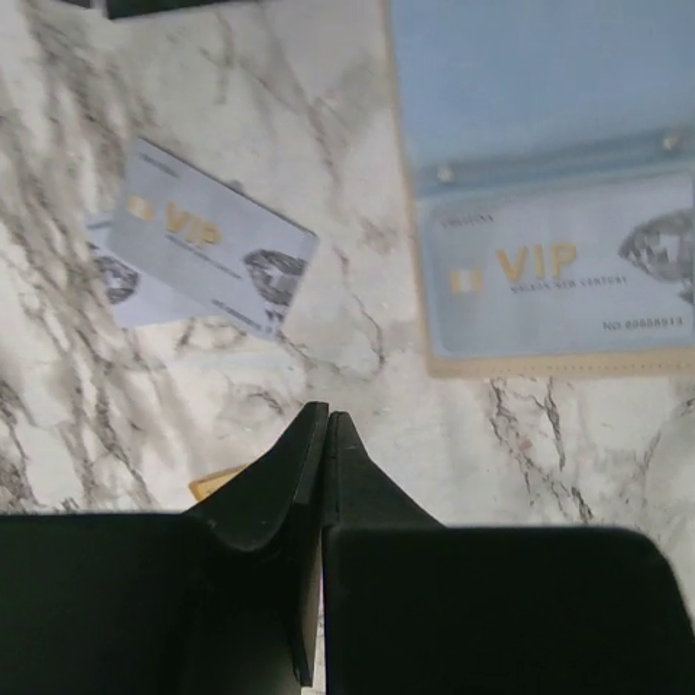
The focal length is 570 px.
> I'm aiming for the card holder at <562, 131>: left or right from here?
Right
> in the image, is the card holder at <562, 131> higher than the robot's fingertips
Yes
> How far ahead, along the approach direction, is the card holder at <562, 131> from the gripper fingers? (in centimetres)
9.3cm
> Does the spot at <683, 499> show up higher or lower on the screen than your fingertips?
Lower
